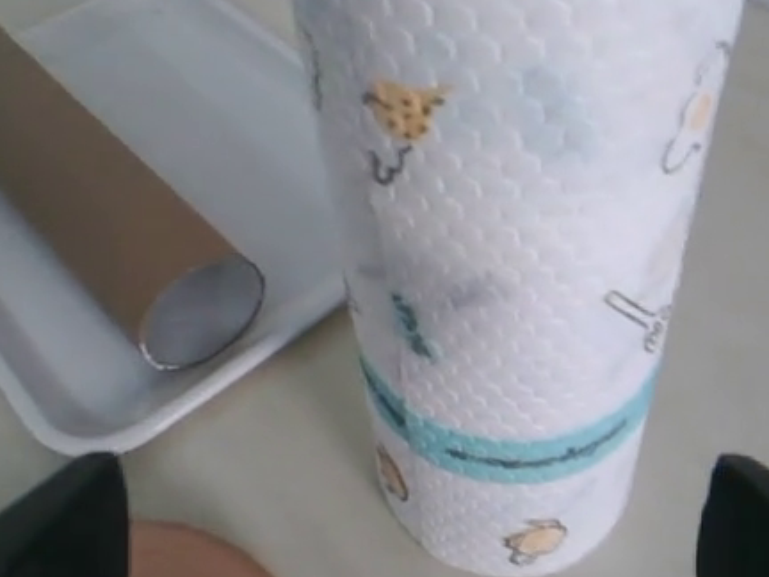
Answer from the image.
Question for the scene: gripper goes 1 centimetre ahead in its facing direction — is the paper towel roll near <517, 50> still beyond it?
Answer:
yes
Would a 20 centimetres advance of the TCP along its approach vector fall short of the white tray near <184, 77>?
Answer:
yes
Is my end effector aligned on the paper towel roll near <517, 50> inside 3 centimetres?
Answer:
no
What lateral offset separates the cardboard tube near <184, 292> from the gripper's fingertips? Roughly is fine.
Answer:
8 centimetres left
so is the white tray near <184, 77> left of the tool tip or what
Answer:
yes
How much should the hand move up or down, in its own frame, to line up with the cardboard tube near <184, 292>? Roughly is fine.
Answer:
4 centimetres down
